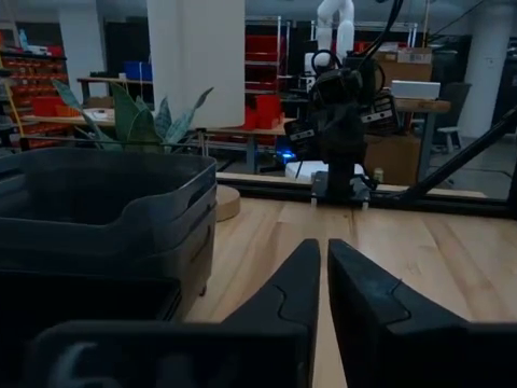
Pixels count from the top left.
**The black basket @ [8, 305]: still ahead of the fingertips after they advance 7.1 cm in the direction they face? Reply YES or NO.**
YES.

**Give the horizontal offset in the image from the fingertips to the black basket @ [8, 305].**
24.8 cm left.

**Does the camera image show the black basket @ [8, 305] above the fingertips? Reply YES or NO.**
NO.

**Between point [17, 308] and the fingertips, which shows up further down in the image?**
Point [17, 308].

